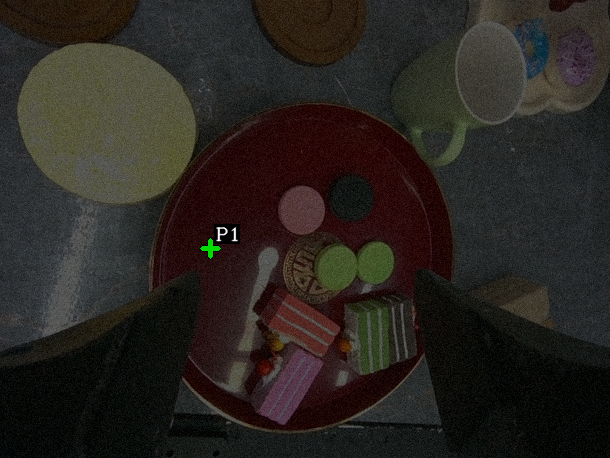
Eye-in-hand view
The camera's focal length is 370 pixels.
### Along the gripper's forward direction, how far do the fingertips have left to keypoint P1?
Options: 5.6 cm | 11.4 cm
11.4 cm

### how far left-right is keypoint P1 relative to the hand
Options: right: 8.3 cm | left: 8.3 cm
left: 8.3 cm

